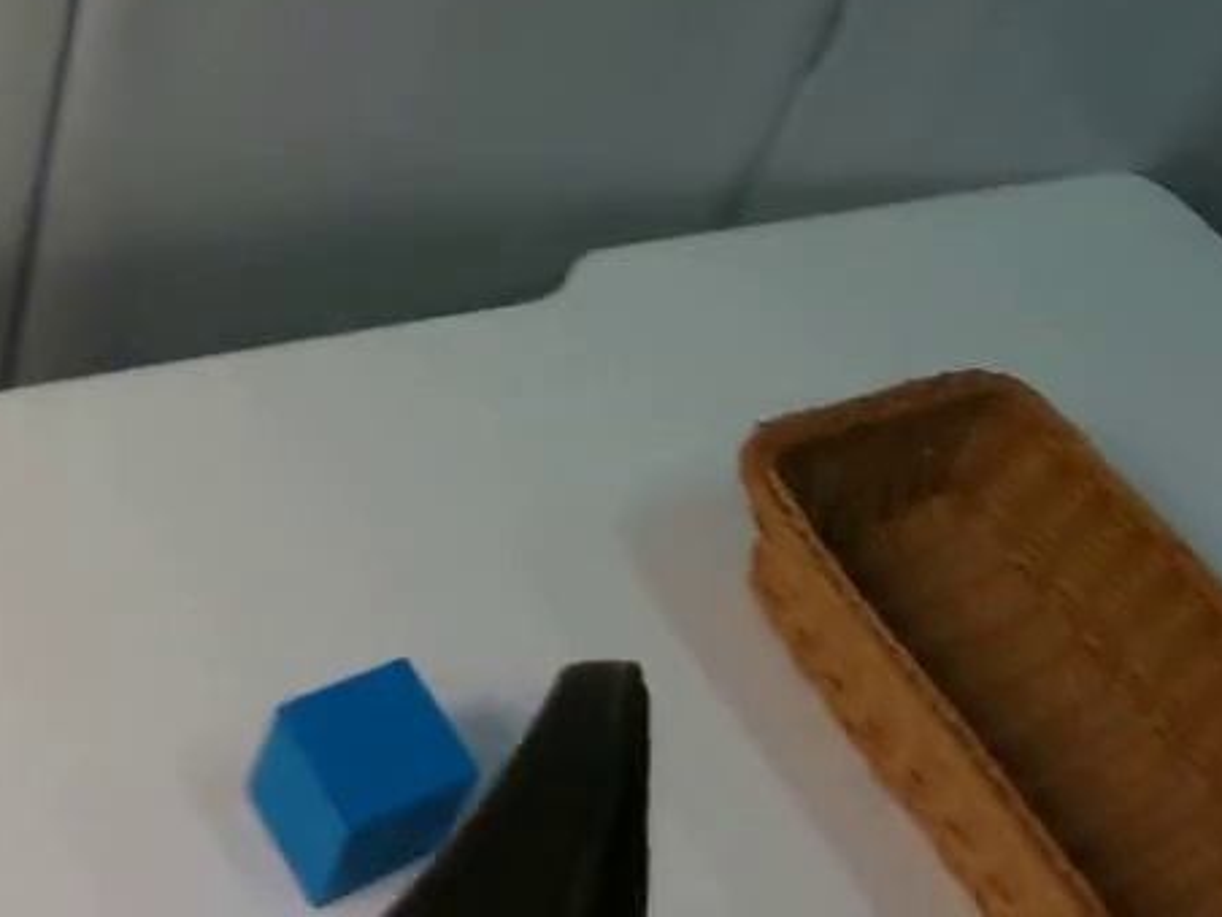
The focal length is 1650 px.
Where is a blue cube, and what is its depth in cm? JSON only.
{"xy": [360, 780], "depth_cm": 53.5}
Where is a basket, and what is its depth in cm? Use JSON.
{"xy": [1066, 661], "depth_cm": 75.5}
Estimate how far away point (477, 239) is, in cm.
86.0
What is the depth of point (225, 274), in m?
0.779
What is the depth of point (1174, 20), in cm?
106.1
